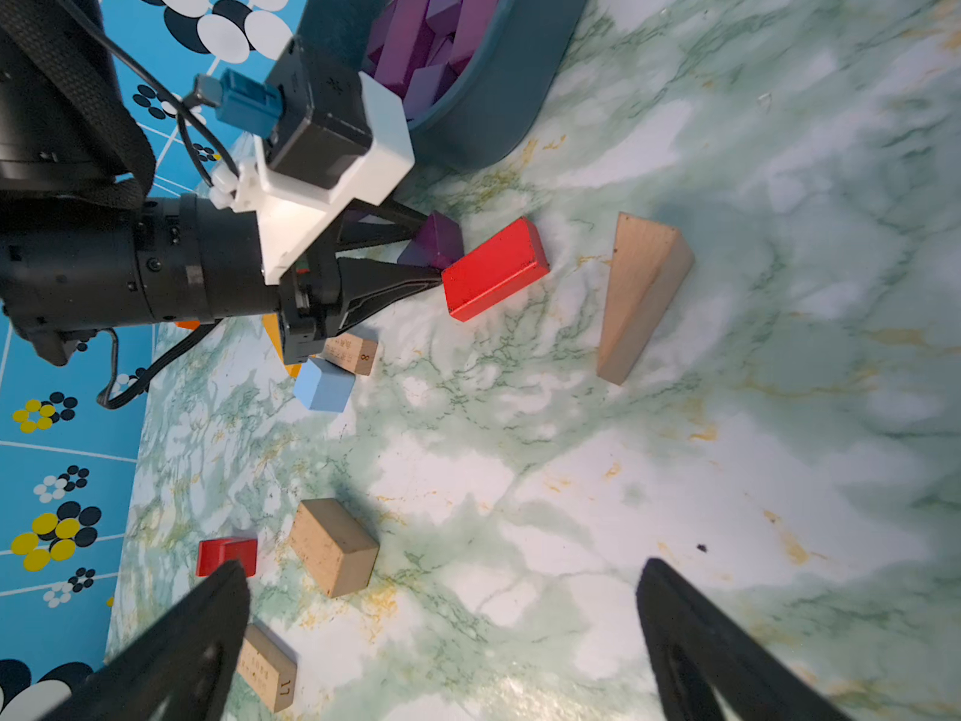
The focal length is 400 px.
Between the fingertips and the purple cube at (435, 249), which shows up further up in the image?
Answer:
In the image, the purple cube at (435, 249) appears further up.
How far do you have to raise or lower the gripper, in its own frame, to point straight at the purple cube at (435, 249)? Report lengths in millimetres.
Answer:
In the tool frame, the vertical correction needed to align with the purple cube at (435, 249) is 30 mm up.
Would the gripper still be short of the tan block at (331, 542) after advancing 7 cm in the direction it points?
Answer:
Yep
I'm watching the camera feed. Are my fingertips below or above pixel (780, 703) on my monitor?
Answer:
The fingertips appear above pixel (780, 703) in the image.
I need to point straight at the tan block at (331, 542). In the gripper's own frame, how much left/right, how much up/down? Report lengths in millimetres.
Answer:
The alignment correction needed for the tan block at (331, 542) in the gripper frame is 62 mm left and 117 mm down.
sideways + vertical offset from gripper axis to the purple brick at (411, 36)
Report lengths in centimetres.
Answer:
The gripper should go 1.6 cm left and 14.2 cm up.
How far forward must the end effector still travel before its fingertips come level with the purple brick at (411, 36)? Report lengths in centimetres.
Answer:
Estimated 25.3 cm.
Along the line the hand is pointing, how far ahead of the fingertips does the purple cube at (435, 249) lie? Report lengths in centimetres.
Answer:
Looks like 18.7 cm.
